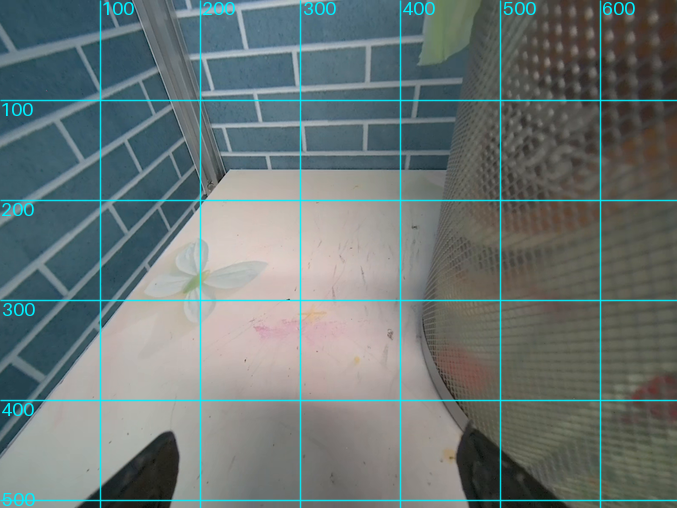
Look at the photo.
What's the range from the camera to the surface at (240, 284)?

0.272 meters

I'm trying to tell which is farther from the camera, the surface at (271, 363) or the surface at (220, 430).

the surface at (271, 363)

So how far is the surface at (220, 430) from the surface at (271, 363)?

0.053 meters

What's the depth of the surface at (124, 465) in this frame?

0.159 meters

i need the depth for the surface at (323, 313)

0.241 meters

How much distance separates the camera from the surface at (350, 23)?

0.357 meters

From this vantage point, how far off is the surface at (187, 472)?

0.156 meters

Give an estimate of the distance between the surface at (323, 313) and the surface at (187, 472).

0.137 meters

